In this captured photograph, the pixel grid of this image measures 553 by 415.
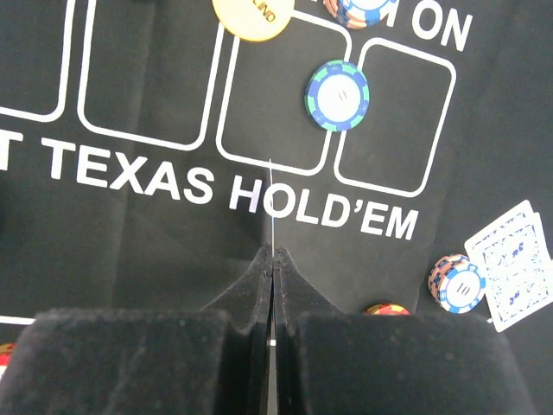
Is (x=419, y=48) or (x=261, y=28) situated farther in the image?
(x=419, y=48)

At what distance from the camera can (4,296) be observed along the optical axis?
0.204m

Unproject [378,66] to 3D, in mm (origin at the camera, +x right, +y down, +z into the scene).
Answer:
(66, -94, 218)

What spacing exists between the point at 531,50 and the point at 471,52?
48mm

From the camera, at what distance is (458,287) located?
0.250 metres

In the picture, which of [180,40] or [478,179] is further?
[478,179]

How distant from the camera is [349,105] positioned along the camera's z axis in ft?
0.688

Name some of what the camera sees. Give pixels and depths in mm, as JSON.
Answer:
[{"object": "card", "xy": [511, 266], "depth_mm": 275}, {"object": "yellow disc", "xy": [253, 15], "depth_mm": 194}, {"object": "green-blue chip", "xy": [337, 93], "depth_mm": 207}]

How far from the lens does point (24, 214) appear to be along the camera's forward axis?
196 millimetres

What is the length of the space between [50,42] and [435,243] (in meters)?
0.279

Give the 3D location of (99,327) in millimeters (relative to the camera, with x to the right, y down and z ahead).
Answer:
(-17, 11, 33)

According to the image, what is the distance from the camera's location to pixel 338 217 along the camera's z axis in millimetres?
236

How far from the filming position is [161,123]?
0.200m

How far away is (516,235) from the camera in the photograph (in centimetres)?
26.9

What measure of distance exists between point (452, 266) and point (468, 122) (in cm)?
10.5

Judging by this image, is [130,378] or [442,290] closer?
[130,378]

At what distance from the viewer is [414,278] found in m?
0.259

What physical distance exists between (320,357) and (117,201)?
20.1cm
